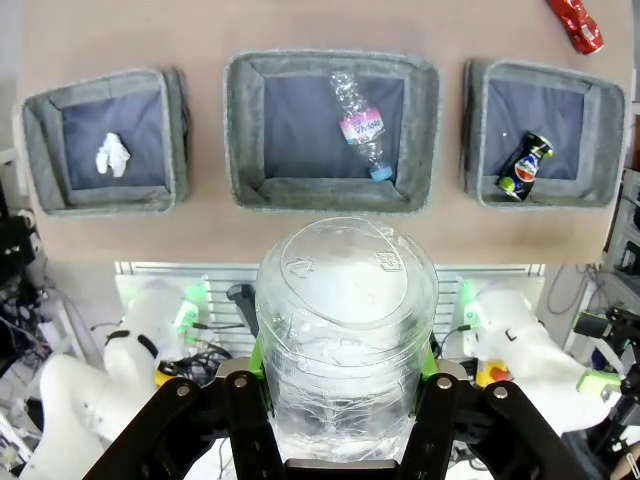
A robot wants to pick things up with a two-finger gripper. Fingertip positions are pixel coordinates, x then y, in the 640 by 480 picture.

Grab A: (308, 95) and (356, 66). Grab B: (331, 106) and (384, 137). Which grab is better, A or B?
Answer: B

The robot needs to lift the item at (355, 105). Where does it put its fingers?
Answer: [[338, 139], [385, 117]]

